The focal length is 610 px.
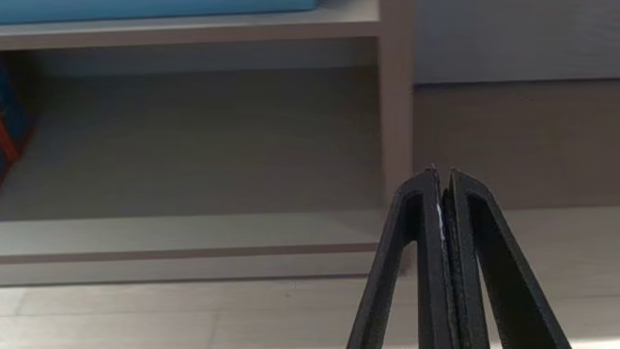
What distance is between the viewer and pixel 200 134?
114.0 cm

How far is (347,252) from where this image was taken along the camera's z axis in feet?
2.996

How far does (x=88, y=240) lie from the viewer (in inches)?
38.21

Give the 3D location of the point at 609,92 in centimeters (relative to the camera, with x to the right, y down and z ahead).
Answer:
(62.9, -17.4, 122.5)

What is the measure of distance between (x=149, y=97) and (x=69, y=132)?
16.0 centimetres

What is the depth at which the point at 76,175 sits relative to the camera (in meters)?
1.088

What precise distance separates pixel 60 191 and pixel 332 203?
45.3 cm

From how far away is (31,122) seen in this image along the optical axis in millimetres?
1204

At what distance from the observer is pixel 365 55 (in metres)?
1.228

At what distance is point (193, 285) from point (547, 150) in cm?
68.3

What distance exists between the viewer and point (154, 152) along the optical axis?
1111 millimetres

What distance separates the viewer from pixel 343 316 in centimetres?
89.2

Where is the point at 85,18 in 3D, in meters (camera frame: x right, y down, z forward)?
(-0.246, -0.172, 0.728)

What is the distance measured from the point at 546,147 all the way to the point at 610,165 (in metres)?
0.121

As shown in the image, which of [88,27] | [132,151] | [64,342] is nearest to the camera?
[88,27]

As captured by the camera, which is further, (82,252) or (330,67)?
(330,67)

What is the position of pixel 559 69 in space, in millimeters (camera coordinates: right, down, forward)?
(531, -225, 1256)

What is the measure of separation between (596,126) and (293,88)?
23.58 inches

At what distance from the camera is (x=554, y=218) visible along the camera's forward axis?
0.989 metres

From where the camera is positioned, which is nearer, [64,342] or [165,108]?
[64,342]

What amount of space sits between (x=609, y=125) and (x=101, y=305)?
38.23 inches

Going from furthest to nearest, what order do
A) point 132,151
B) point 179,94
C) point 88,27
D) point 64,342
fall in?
point 179,94 → point 132,151 → point 64,342 → point 88,27

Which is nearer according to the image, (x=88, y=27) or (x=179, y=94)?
(x=88, y=27)
